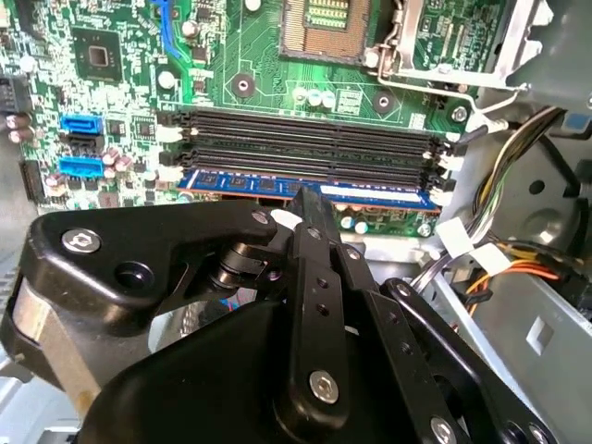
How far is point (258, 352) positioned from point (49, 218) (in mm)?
47

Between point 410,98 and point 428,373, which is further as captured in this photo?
point 410,98

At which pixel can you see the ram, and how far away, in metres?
[268,186], 0.190 metres

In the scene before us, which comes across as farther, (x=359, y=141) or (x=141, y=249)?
(x=359, y=141)

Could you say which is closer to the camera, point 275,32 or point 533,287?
point 275,32

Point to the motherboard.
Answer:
(250, 84)

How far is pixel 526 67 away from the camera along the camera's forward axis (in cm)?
16.9

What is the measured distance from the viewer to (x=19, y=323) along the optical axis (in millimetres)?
68

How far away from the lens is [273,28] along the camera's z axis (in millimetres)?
178

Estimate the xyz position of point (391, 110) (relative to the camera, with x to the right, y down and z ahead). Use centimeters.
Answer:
(5.3, -6.0, 19.8)

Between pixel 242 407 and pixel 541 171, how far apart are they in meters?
0.243

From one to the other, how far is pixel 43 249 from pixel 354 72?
0.168m

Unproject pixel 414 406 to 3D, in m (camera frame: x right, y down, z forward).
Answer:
(0.023, 0.035, 0.068)

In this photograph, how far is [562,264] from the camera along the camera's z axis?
0.660 ft

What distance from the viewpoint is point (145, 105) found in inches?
7.52

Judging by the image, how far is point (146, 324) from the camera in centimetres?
6.9

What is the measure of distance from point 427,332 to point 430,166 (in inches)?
5.01

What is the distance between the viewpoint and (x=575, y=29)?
0.477 ft

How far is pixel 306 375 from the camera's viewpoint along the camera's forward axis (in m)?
0.064
